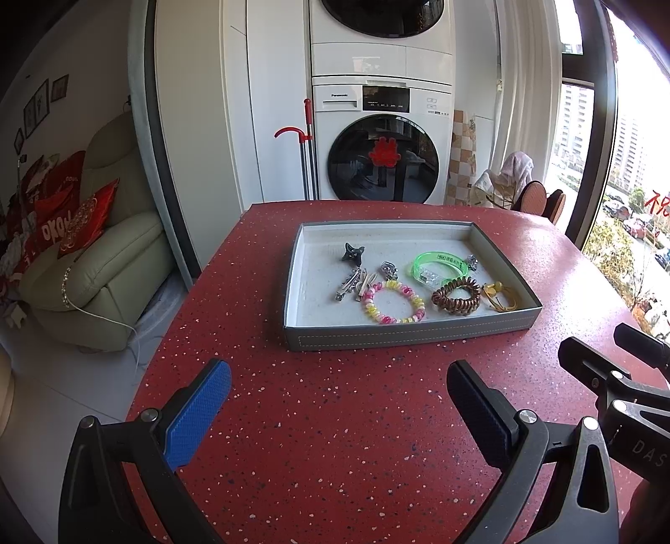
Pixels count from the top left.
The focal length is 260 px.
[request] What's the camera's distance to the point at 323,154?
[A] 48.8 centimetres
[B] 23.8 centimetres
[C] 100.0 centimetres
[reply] C
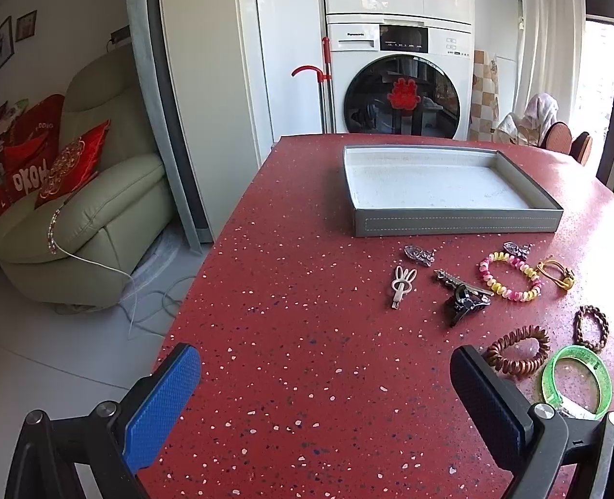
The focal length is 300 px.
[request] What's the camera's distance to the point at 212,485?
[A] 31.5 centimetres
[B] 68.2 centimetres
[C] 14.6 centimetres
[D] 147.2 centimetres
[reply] C
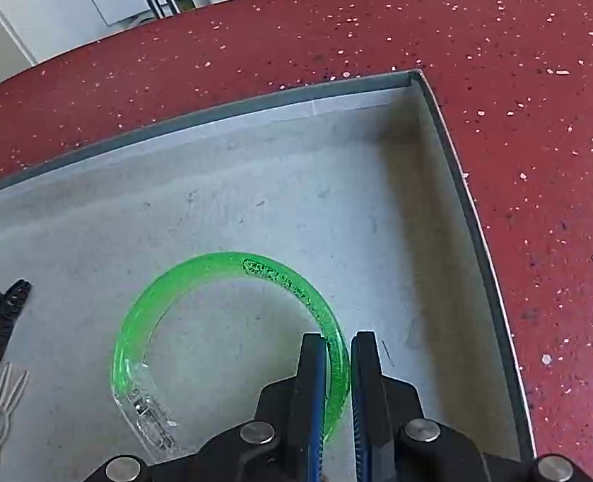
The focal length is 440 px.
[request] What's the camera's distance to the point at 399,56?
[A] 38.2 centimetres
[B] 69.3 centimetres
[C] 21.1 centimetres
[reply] C
